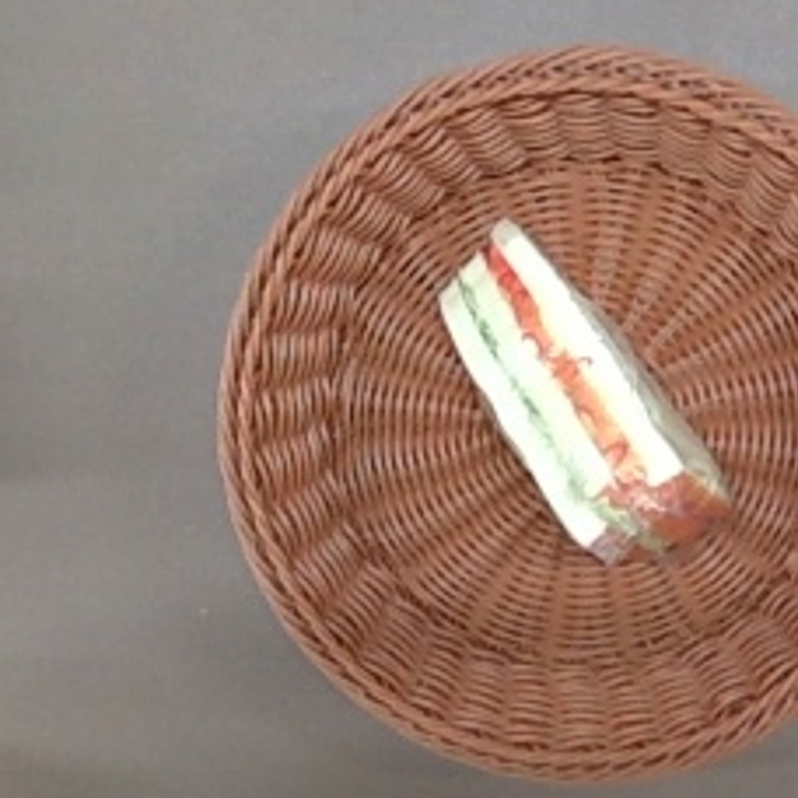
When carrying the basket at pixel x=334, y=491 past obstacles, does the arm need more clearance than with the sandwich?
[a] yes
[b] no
a
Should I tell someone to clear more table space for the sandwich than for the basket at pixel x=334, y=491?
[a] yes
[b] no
b
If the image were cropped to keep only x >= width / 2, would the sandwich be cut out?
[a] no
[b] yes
a
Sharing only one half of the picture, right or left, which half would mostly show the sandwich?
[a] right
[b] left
a
